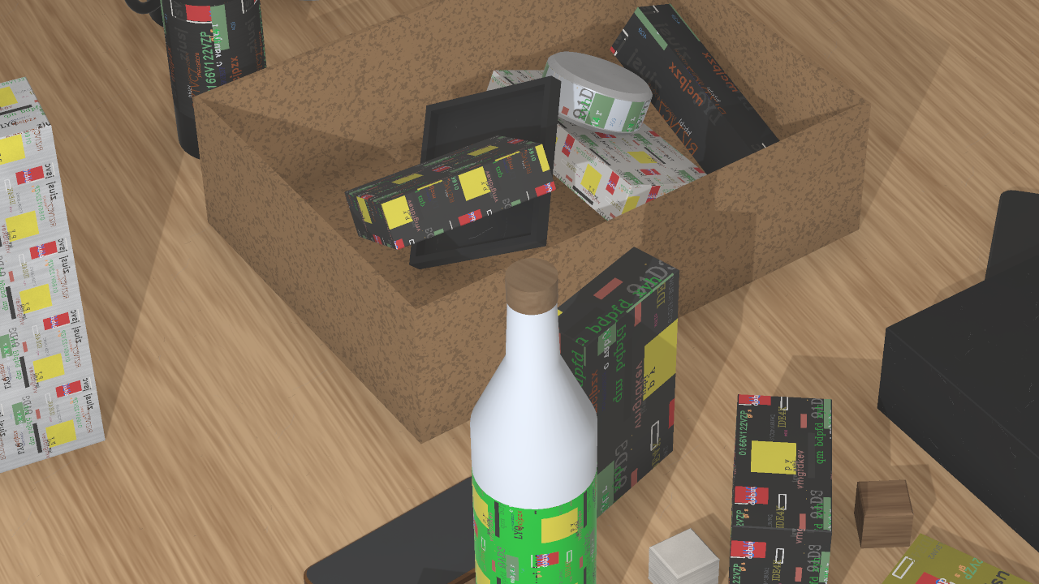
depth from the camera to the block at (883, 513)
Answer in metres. Approximately 1.64 m.
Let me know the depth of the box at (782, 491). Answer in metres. Approximately 1.60 m.
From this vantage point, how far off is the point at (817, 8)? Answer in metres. Approximately 2.14 m.
